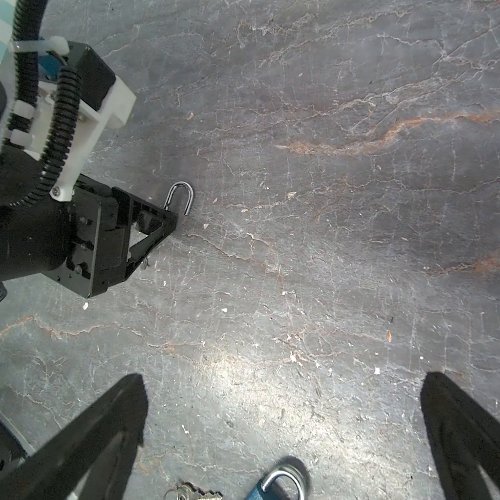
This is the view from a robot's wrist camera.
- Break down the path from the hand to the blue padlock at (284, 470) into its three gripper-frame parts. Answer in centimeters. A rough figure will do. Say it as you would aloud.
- Zero centimetres to the right; sixteen centimetres down; six centimetres forward
